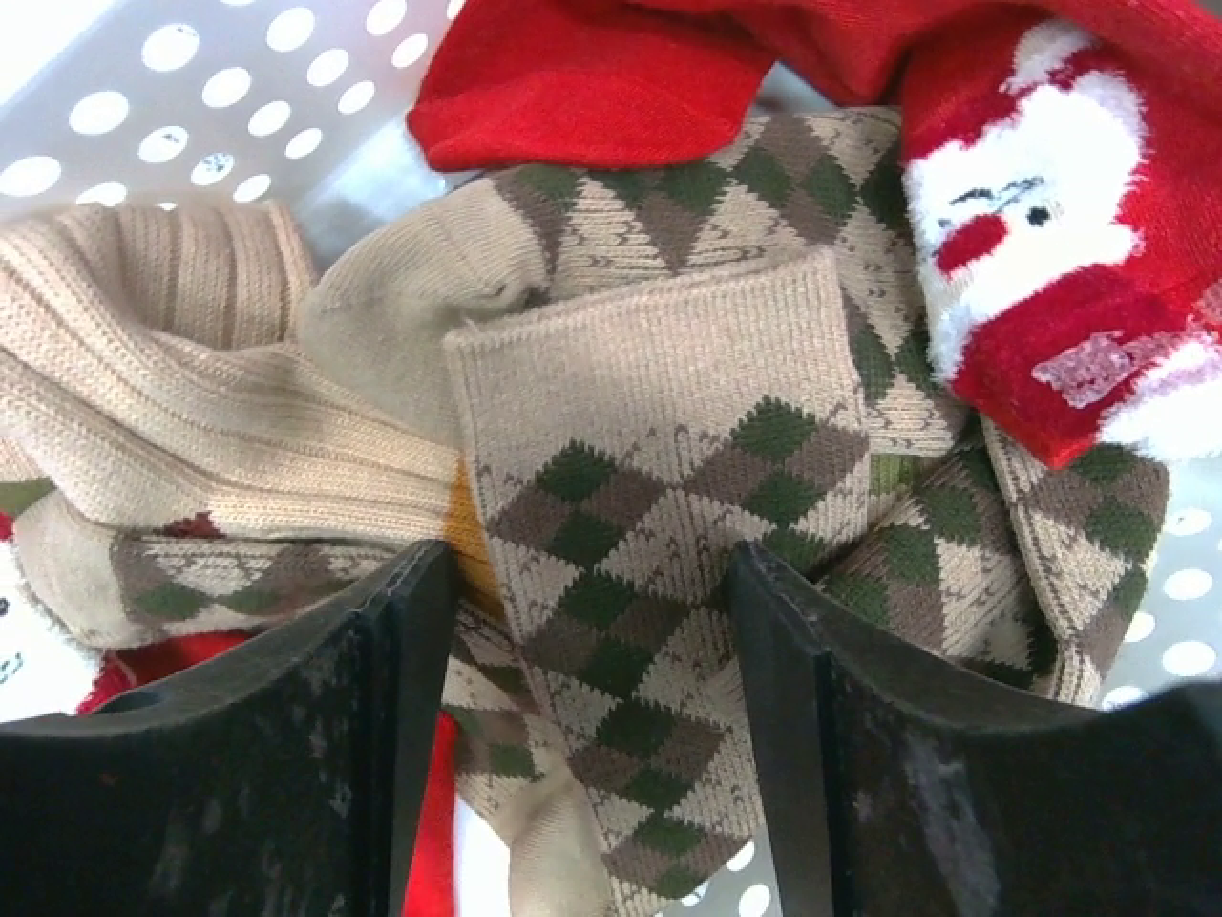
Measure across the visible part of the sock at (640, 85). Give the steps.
True size ~ 7.4 cm
Opposite edges: (422, 85), (758, 85)
Size in the image = 758 - 422 = 336 px
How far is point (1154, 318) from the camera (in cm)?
12.0
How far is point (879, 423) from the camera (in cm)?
14.6
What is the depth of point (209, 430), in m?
0.131
